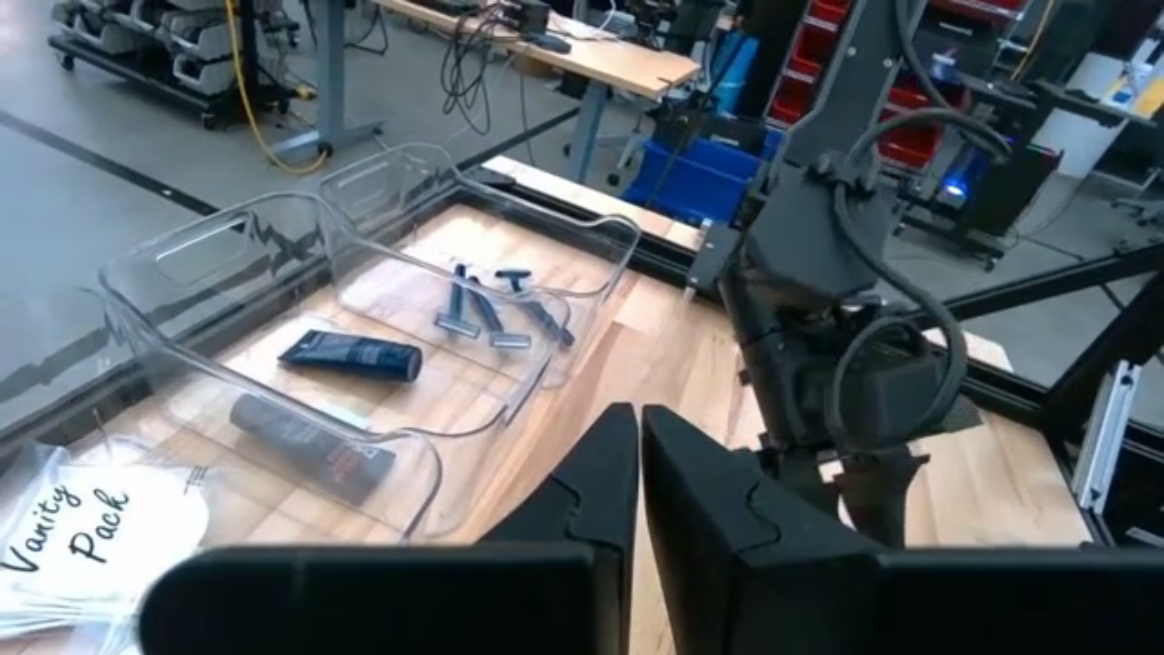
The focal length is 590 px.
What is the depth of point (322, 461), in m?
0.38
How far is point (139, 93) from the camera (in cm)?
267.4
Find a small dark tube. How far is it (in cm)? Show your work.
Position in the image: (350, 353)
Edges: (295, 345), (421, 365)
Size in the image = √((421 - 295)² + (365 - 345)²) = 128 px
True size ≈ 10.3 cm
Distance = focal length · true size / size in the image = 590 · 10.3 / 128 = 47.5 cm
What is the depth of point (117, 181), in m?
2.10
